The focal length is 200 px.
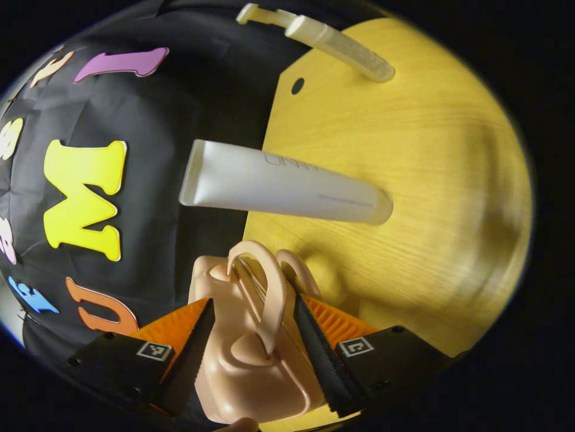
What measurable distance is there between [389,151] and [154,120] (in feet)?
1.539

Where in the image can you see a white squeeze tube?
[287,182]

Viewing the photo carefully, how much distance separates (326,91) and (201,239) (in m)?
0.467

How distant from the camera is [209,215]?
43.1cm

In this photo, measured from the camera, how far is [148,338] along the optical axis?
2.31 inches

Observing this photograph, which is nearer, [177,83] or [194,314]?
[194,314]

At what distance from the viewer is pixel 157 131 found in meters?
0.321

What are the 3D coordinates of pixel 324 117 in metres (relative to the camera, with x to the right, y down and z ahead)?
(0.068, -0.183, 0.275)

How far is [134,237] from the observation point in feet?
1.161

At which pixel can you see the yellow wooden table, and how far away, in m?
[412,198], 0.148 m

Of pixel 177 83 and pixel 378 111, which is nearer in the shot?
pixel 378 111

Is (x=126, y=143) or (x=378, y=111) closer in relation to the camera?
(x=378, y=111)

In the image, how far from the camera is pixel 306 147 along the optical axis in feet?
1.003

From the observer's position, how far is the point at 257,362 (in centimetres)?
8.8

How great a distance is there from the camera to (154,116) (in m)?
0.305

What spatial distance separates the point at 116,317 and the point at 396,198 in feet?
2.690

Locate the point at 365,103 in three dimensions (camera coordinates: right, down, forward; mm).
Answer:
(115, -172, 203)

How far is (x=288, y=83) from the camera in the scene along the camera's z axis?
1.263ft

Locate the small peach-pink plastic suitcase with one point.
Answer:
[245, 354]

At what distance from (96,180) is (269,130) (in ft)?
1.539
